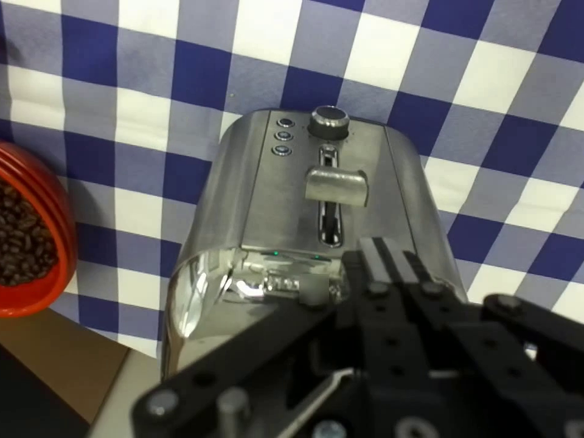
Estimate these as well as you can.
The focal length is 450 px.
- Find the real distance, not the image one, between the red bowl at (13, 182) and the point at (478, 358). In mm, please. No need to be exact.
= 301
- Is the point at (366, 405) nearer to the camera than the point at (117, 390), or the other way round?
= point at (366, 405)
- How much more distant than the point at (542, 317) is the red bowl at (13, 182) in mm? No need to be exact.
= 177
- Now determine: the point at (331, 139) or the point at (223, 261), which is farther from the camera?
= point at (331, 139)
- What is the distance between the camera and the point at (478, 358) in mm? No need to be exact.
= 92
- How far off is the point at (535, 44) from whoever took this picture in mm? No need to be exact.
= 293
